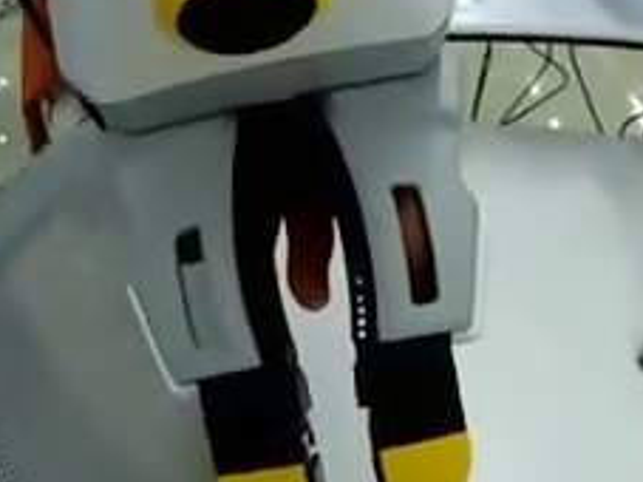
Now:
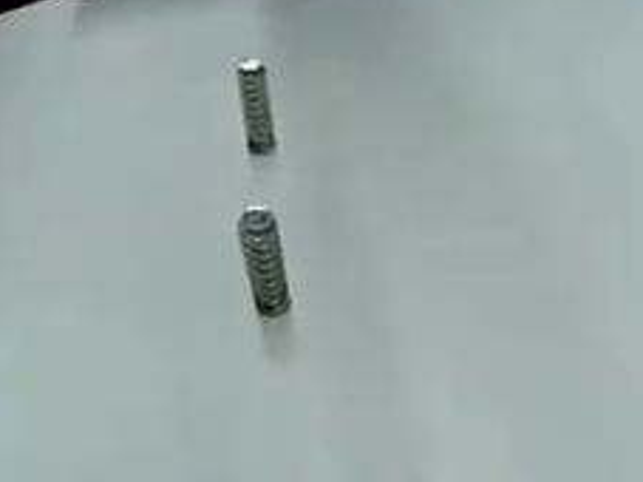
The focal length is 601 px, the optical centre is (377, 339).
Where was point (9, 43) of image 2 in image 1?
hidden
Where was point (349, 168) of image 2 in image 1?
out of view
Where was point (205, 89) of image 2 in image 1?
[579, 287]
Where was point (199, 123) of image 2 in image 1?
[583, 324]
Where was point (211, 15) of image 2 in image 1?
[558, 199]
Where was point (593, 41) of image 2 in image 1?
out of view
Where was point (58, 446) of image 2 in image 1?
out of view
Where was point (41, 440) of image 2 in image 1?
out of view
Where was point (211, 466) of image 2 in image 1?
out of view
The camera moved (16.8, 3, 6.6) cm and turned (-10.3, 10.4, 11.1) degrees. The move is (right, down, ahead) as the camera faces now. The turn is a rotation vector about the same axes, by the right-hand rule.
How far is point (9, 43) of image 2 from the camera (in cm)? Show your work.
In image 1: hidden, so can't triangulate
Depth: about 41.6 cm
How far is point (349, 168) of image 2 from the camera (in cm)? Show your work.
In image 1: out of view, so can't triangulate
Depth: about 32.2 cm
